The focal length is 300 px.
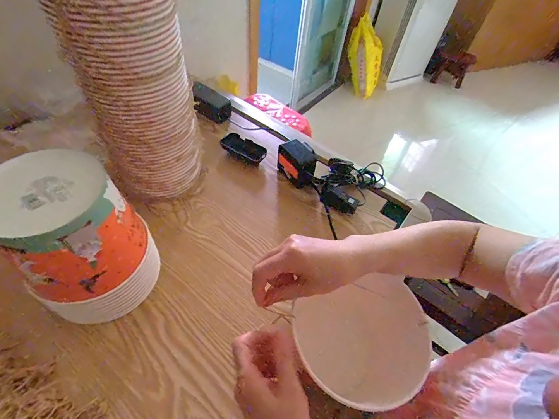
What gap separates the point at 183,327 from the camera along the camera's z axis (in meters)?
0.439

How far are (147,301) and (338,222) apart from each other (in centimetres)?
36.7

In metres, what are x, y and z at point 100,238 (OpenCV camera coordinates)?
(-0.211, 0.035, 0.348)

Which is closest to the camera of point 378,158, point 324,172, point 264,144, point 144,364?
point 144,364

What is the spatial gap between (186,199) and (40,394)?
354 millimetres

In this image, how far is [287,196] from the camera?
2.027 ft

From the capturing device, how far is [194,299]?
0.469 m

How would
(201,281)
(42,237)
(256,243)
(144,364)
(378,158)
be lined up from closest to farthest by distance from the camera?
1. (42,237)
2. (144,364)
3. (201,281)
4. (256,243)
5. (378,158)

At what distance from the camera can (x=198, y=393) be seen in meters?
0.389

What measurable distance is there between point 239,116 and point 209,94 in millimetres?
89

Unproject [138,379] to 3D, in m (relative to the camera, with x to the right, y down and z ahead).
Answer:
(-0.188, 0.228, 0.395)

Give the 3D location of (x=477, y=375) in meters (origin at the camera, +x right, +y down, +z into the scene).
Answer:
(0.198, 0.165, 0.294)

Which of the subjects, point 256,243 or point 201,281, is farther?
point 256,243

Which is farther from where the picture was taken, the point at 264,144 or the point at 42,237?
the point at 264,144

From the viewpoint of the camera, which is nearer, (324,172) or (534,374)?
(534,374)

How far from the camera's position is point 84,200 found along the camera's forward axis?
332 millimetres

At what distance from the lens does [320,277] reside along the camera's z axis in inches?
12.21

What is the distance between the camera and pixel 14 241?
0.288 meters

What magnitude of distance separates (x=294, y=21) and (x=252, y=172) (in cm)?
229.3

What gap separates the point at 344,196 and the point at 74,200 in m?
0.447

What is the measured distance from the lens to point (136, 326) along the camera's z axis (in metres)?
0.432

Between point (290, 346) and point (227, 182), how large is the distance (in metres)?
0.403

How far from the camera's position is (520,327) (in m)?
0.283
